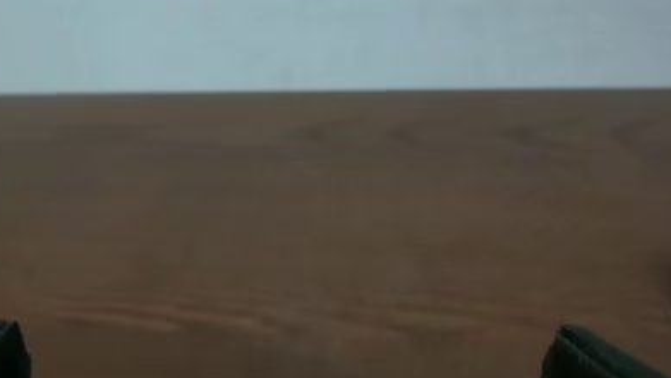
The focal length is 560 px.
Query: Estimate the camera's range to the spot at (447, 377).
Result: Estimated at 31.7 centimeters.
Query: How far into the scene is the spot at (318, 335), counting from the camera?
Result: It's about 33.9 centimeters away.
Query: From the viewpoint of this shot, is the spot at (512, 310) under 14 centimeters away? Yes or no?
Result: no
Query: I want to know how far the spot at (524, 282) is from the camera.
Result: Somewhere near 38.0 centimeters.
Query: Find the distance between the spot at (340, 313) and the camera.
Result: Its depth is about 35.4 centimeters.
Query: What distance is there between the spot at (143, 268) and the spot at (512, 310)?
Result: About 24.4 centimeters.
